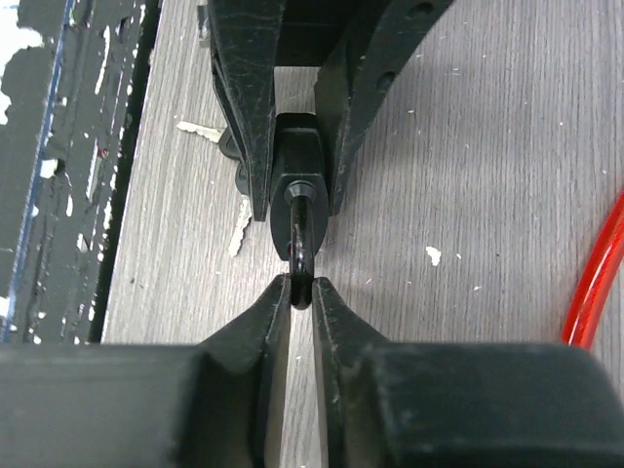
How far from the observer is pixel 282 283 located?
0.432 ft

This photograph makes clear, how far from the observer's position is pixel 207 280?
0.227 meters

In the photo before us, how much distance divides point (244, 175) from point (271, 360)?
0.552 ft

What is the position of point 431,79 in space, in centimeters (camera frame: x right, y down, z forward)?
(7.1, -9.1, 21.8)

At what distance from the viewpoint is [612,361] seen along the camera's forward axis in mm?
182

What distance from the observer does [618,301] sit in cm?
18.5

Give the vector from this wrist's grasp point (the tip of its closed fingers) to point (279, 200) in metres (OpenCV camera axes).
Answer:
(-0.009, -0.034, 0.010)

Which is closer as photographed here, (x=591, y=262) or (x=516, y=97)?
(x=591, y=262)

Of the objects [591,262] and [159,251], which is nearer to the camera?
[591,262]

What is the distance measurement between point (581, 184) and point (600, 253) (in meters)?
0.037

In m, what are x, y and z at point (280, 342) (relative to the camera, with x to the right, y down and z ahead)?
(-0.006, 0.025, 0.092)

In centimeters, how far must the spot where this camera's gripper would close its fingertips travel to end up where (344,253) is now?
6.9

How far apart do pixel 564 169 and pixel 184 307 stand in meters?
0.223

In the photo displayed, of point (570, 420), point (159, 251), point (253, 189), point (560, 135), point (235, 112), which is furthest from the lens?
point (159, 251)

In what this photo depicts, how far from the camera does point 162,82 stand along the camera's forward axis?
252mm

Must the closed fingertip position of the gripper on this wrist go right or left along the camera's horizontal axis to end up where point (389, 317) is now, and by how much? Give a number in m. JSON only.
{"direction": "right", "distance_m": 0.046}

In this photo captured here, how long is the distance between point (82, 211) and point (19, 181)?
0.177ft

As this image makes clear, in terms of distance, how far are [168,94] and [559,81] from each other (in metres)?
0.232

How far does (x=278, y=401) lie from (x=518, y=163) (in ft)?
0.594

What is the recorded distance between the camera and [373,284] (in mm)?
208

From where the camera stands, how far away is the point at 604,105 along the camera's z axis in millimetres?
199

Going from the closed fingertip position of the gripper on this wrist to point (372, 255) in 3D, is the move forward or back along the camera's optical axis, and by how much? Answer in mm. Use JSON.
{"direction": "forward", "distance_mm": 61}

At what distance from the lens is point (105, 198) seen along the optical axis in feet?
0.812

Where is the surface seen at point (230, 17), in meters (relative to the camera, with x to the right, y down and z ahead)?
(-0.022, -0.065, 0.112)

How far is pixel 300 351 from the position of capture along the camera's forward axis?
0.211 metres

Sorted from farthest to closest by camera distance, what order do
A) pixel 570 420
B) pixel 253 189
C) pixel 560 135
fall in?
1. pixel 560 135
2. pixel 253 189
3. pixel 570 420

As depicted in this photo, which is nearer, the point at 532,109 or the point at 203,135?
the point at 532,109
